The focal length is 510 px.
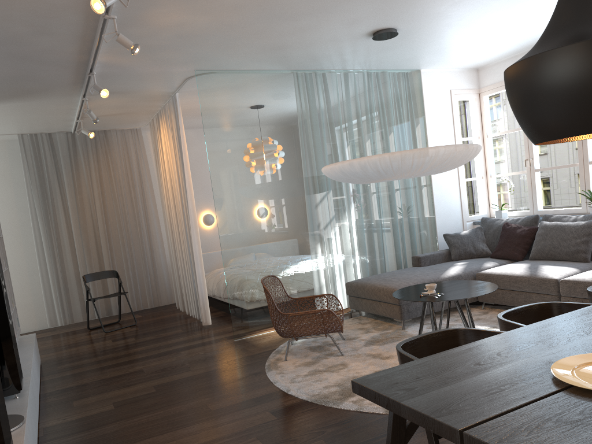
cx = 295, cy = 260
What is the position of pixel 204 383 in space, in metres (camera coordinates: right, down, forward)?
(-0.74, 1.00, 4.13)

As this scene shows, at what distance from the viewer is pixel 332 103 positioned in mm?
5801

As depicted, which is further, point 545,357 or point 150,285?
point 150,285

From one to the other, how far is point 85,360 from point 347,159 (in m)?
3.63

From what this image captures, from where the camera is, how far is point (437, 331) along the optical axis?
2350mm

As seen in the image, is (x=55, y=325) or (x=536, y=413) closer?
(x=536, y=413)

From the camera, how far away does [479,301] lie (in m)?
5.30

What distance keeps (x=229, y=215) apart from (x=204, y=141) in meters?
3.64

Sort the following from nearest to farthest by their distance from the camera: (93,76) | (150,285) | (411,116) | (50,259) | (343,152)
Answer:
(93,76)
(343,152)
(411,116)
(50,259)
(150,285)

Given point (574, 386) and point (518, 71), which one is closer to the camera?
point (518, 71)

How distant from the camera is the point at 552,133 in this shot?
4.65 ft

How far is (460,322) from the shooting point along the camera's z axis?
4.91 metres

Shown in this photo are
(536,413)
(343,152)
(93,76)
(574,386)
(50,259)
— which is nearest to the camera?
(536,413)

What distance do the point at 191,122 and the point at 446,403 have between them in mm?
7127

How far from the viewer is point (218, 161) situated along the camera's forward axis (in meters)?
5.24

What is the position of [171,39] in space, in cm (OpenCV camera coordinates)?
(-101, -180, 415)

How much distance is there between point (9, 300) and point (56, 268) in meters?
2.62

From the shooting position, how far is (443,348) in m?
2.35

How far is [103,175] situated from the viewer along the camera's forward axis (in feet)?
24.8

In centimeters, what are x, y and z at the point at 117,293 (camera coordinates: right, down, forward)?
(-245, 46, 701)

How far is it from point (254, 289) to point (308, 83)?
7.70 ft

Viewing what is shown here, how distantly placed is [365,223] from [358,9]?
2559 millimetres

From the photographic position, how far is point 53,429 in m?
3.57
